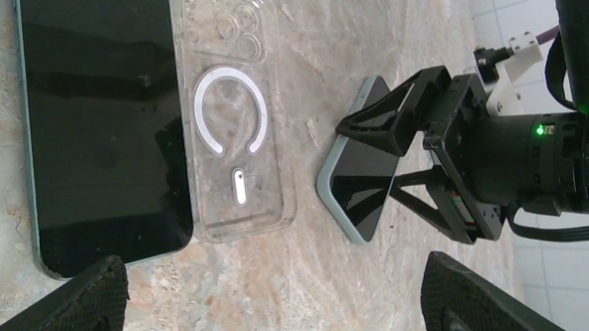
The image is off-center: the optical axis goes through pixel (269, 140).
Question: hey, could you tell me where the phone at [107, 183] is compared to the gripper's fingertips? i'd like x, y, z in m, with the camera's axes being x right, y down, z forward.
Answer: [-0.072, -0.014, 0.074]

